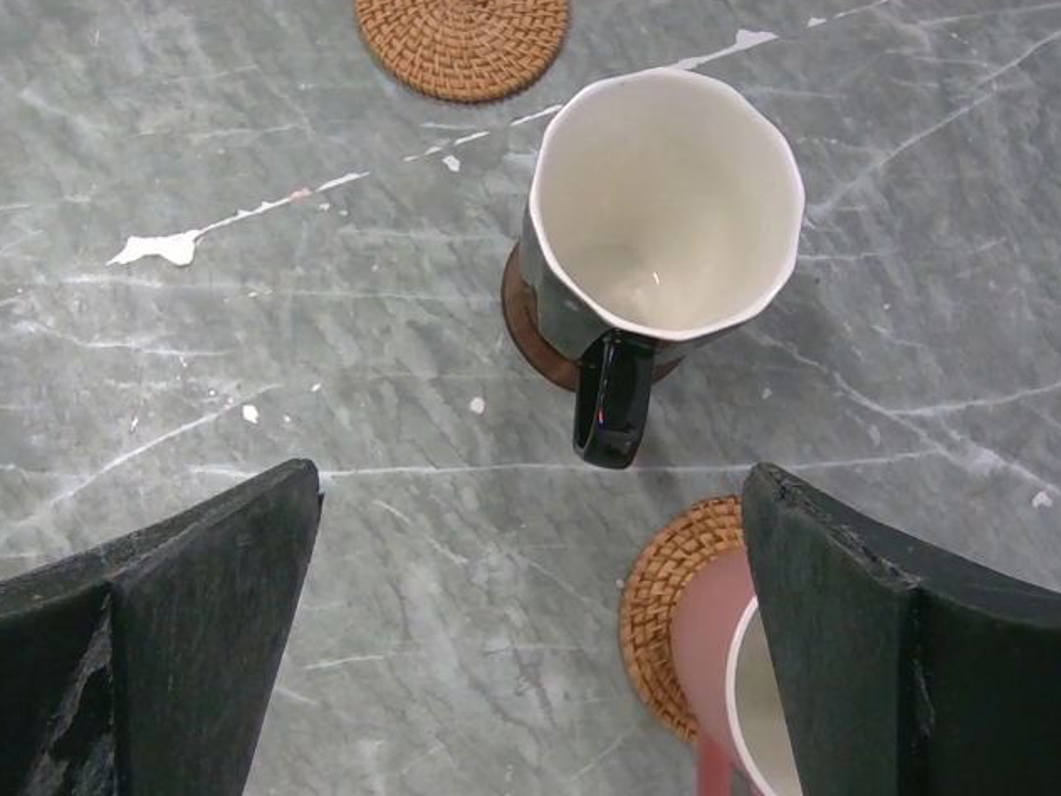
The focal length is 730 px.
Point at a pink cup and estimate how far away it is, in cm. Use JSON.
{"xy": [719, 640], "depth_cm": 21.6}
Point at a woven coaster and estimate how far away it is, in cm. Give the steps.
Pixel: (467, 44)
Opposite edges: (368, 46), (559, 46)
Span in pixels = 559 - 368 = 191 px
Actual span: about 8.9 cm
Depth = focal length * actual span / span in pixels = 730 * 8.9 / 191 = 34.0 cm
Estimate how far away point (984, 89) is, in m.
0.372
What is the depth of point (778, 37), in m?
0.363
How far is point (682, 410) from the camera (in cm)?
32.6
